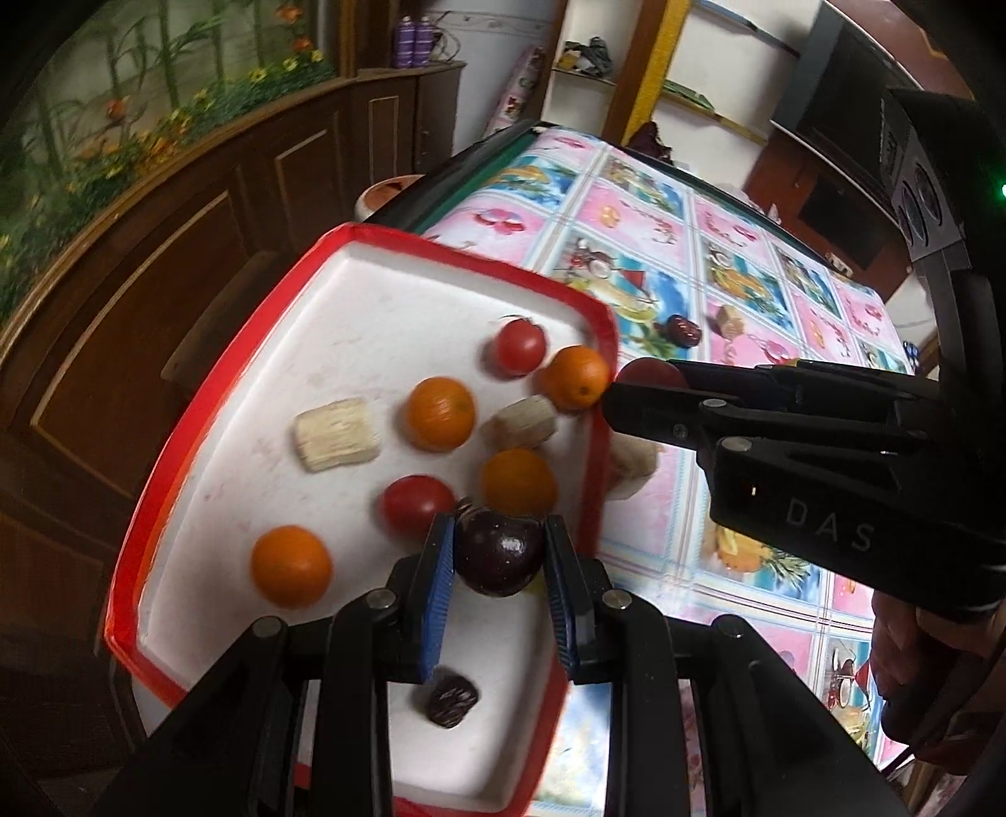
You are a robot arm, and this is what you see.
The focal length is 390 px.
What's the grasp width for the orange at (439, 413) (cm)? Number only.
3.5
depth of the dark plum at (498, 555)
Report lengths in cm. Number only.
10.8
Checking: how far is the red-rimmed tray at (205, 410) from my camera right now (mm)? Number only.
153
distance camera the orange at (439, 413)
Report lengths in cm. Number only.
16.8
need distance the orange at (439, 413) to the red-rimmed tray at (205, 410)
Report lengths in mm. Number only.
121
